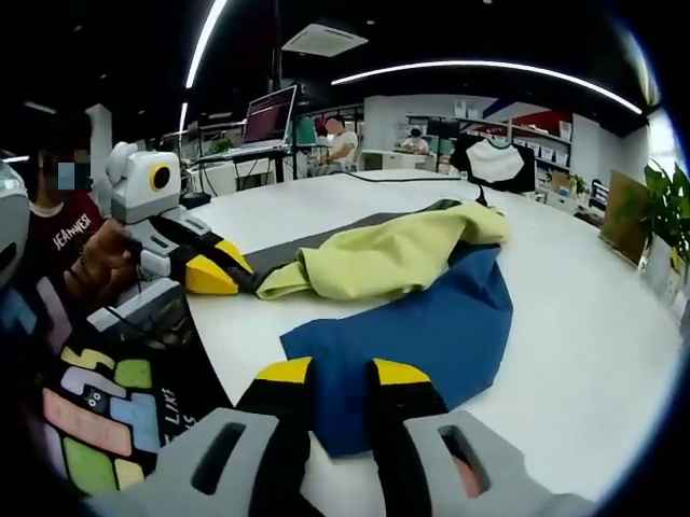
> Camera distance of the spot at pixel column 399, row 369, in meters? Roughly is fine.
0.09 m
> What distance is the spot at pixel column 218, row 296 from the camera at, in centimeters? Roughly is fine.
18 cm
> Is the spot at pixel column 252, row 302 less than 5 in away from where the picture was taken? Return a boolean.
False
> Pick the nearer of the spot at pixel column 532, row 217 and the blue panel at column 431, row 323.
The blue panel at column 431, row 323
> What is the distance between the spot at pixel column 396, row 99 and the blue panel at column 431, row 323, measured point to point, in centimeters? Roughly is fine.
658 cm
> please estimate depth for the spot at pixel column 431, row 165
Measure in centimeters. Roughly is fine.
372 cm
